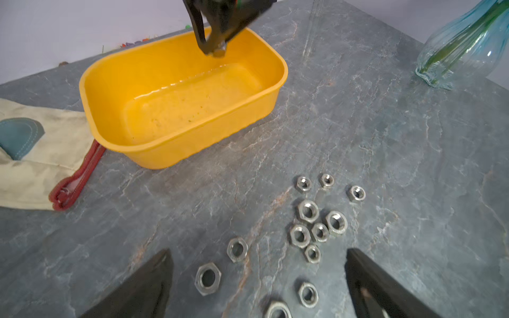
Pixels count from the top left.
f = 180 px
- the yellow storage box - width: 17 centimetres.
- more remote of the yellow storage box and the nut located at 207,279: The yellow storage box.
- length (the yellow storage box): 24 centimetres.
